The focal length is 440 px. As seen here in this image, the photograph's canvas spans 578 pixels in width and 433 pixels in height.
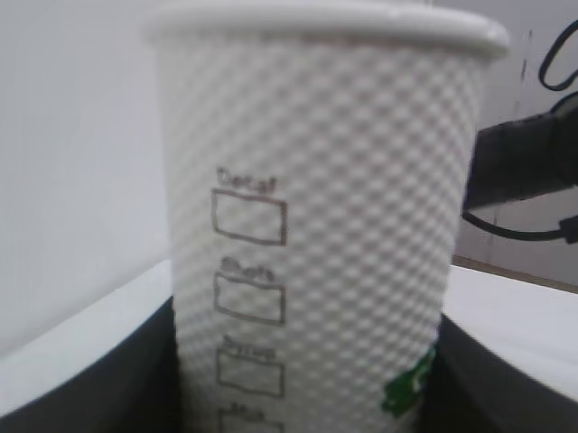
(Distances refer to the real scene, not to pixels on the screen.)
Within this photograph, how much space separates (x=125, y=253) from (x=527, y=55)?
3.609ft

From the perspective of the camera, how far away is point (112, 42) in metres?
0.482

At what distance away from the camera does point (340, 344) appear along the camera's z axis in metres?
0.071

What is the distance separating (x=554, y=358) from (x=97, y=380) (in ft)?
1.601

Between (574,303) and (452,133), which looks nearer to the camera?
(452,133)

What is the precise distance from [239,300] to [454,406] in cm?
4.1

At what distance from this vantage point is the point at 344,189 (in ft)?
0.207

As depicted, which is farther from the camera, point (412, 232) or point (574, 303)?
point (574, 303)

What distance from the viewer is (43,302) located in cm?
47.2

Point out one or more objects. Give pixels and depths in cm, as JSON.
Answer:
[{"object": "cup", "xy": [325, 226], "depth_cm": 6.5}]

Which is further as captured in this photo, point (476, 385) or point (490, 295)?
point (490, 295)

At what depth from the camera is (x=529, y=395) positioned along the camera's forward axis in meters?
0.070

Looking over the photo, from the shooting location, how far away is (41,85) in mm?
431

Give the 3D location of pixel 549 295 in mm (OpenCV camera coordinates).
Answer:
(325, 117, 560)

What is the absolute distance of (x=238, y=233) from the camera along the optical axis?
67 mm

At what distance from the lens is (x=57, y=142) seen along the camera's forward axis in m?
0.455

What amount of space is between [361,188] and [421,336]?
1.26 inches

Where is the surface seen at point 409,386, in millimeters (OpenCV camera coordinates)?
(21, 33, 79)
